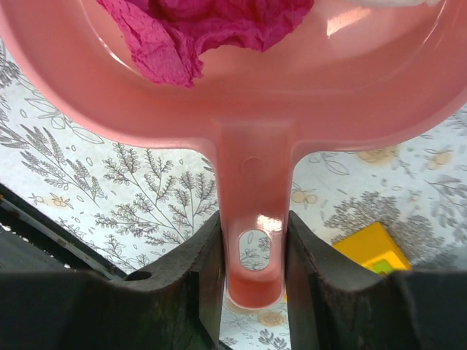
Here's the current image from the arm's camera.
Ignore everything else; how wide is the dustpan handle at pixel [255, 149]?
Close to 2.5cm.
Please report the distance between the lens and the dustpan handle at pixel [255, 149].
Maybe 11.0cm.
